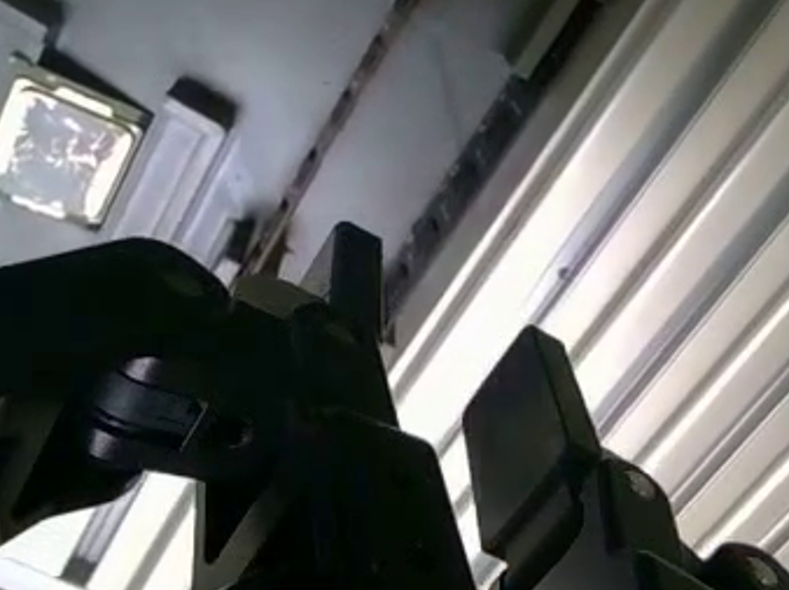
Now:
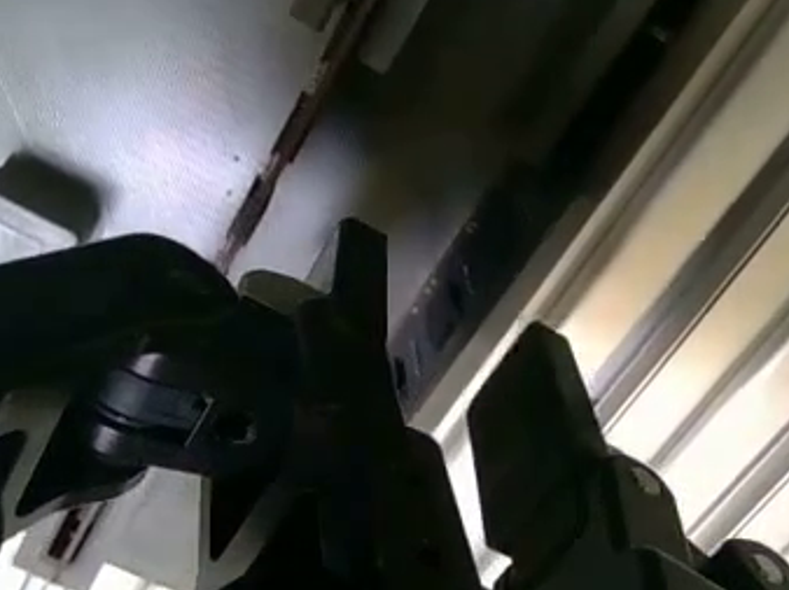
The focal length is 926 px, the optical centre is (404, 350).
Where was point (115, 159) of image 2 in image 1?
[247, 84]
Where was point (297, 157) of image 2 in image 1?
[375, 74]
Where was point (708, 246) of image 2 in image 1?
[639, 149]
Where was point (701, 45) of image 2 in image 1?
[623, 4]
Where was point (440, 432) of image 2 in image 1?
[457, 281]
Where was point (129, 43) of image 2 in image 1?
[264, 4]
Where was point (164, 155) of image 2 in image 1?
[281, 79]
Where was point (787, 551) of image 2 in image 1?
[703, 381]
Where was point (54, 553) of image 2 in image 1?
hidden
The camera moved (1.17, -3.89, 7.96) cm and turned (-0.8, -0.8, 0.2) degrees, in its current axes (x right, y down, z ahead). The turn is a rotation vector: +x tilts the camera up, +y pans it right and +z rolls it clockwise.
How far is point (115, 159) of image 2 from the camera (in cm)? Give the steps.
In image 1: (247, 84)
Lens distortion: small
Without the rotation = (247, 84) rotated by (0.8, 0.8, -0.2) degrees = (259, 71)
Shift in x = 259 - 115 = 144 px
Pixels from centre = 259 - 404 = -145 px
Depth = (focal length × move right - pixels from centre × move ahead) / shift = (926 × 1.17 - (-145) × 7.96) / 144 = (1083.42 - (-1154.2)) / 144 = 2237.62 / 144 = 15.5 cm
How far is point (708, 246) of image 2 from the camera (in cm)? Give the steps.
In image 1: (639, 149)
Lens distortion: small
Without the rotation = (639, 149) rotated by (0.8, 0.8, -0.2) degrees = (653, 134)
Shift in y = 134 - 246 = -112 px
Pixels from centre = 134 - 350 = -216 px
Depth = (focal length × move down - pixels from centre × move ahead) / shift = (926 × (-3.89) - (-216) × 7.96) / (-112) = (-3602.14 - (-1719.36)) / (-112) = -1882.78 / (-112) = 16.8 cm
